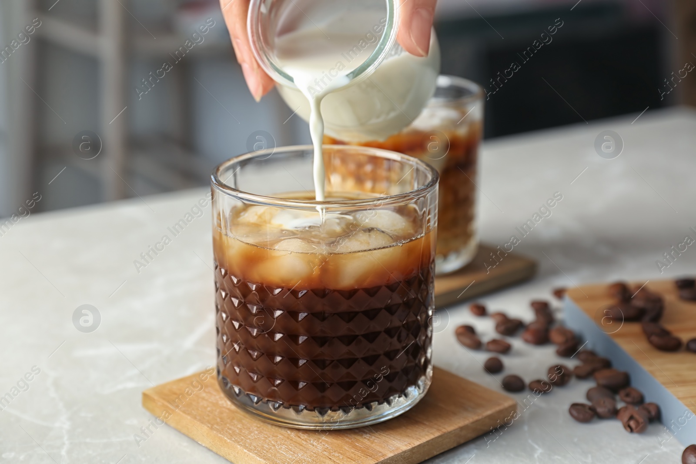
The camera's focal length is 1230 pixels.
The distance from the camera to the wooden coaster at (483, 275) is 23.4 inches.
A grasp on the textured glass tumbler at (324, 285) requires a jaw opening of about 3.1 inches.
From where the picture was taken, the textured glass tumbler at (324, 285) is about 17.1 inches away.
